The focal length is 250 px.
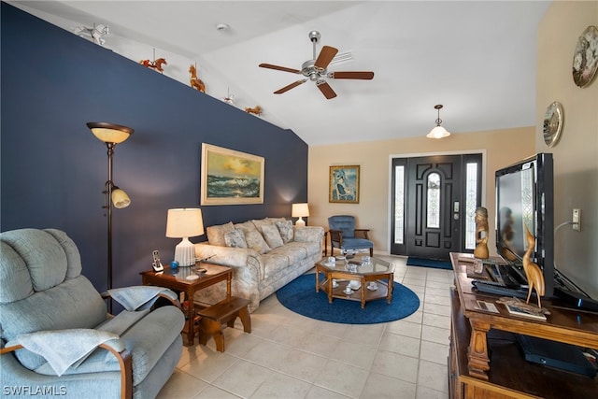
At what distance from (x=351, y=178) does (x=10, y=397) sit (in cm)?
557

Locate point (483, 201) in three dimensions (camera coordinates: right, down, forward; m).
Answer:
(3.50, 0.04, 4.83)

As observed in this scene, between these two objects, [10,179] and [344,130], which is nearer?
[10,179]

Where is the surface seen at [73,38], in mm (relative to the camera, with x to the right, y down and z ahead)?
(-1978, -1409, 2232)

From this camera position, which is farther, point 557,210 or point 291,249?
point 291,249

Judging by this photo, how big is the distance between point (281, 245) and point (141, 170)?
234 centimetres

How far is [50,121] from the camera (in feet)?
6.89

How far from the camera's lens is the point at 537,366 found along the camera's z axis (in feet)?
3.88

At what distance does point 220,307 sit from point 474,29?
3.81 metres

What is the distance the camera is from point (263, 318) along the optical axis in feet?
9.25

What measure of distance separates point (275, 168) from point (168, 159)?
2332mm

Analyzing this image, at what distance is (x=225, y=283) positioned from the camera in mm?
2941

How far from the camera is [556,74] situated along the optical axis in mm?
1838

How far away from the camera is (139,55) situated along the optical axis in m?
2.74

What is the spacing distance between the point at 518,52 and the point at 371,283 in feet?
10.9

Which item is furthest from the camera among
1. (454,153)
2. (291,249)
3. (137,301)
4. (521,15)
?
(454,153)

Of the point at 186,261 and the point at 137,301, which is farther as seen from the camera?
the point at 186,261

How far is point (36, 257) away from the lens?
1.55 m

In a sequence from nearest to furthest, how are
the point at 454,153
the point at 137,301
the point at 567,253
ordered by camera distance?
1. the point at 567,253
2. the point at 137,301
3. the point at 454,153

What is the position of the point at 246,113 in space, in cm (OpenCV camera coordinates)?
(-90, -146, 433)

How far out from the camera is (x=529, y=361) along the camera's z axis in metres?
1.21

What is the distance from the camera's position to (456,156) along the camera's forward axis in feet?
16.6

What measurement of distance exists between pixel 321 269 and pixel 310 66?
2.35 m
